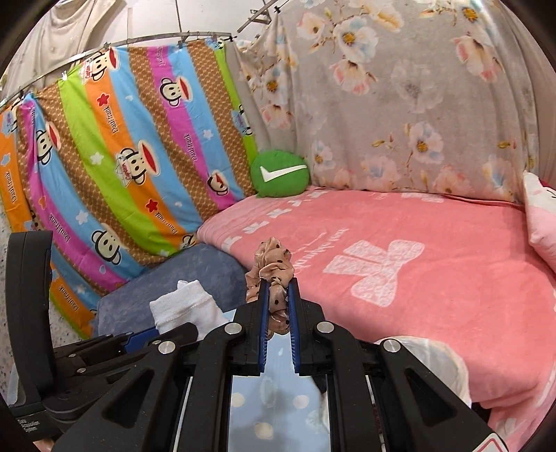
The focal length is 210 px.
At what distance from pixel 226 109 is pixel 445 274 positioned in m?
1.269

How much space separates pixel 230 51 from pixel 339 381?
4.816 ft

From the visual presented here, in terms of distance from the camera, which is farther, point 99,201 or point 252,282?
point 99,201

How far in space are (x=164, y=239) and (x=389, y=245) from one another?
98.8 cm

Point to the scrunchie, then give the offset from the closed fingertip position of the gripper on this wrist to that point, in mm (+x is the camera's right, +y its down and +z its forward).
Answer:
(269, 267), offset (-7, -15, 3)

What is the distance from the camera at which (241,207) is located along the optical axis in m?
1.214

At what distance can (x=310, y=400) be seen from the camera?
300mm

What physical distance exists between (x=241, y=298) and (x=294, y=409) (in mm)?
621

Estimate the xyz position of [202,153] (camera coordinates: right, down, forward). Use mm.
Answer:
(-410, -424, 1038)

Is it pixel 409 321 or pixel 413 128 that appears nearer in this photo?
pixel 409 321

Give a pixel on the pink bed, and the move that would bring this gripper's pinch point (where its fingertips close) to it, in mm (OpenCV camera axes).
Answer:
(417,236), offset (424, -27, 441)

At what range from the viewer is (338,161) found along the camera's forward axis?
3.473ft

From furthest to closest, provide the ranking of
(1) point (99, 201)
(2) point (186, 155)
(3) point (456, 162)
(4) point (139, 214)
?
(2) point (186, 155)
(4) point (139, 214)
(1) point (99, 201)
(3) point (456, 162)

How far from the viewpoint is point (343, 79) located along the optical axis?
29.52 inches

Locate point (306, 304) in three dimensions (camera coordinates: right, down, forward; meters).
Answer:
(0.013, 0.033, 0.098)

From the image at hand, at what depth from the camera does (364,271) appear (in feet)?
1.709

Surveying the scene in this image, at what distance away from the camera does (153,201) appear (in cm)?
90.7

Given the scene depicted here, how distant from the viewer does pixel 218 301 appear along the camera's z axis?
2.658 ft

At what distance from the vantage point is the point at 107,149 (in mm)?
678
